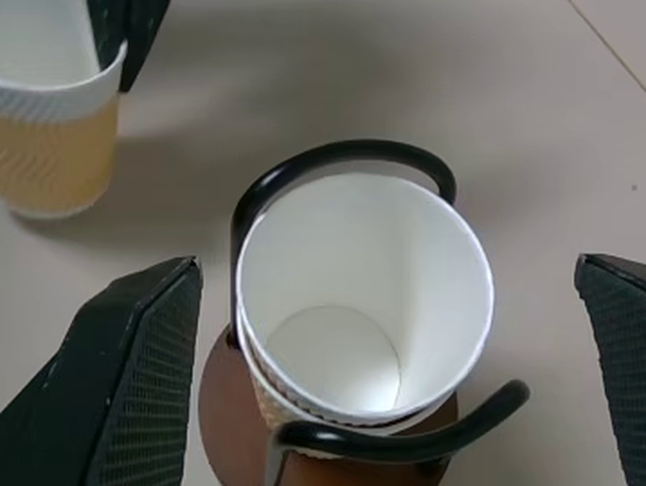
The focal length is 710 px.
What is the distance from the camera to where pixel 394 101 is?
1.242 ft

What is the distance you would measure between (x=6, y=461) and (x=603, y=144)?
0.38 m

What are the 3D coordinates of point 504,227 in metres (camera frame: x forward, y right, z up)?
(0.350, 0.089, 0.008)

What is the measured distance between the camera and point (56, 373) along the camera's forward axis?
0.07m

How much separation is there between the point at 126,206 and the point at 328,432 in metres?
0.18

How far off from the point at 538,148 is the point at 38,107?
250 mm

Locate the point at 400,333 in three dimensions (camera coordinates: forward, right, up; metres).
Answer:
(0.273, 0.029, -0.034)

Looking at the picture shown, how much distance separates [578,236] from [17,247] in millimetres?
264

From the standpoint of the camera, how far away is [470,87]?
15.40 inches

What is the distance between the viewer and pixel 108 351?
0.241 feet

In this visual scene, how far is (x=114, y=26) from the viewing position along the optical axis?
263 mm

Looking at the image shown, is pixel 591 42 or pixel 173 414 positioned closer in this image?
pixel 173 414

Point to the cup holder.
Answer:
[319,467]

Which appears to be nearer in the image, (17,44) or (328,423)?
(328,423)

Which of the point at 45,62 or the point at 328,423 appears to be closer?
the point at 328,423

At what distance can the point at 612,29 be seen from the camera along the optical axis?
1.408 feet

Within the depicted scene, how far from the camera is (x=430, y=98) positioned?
383 mm

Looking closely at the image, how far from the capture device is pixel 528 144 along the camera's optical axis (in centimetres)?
37.8
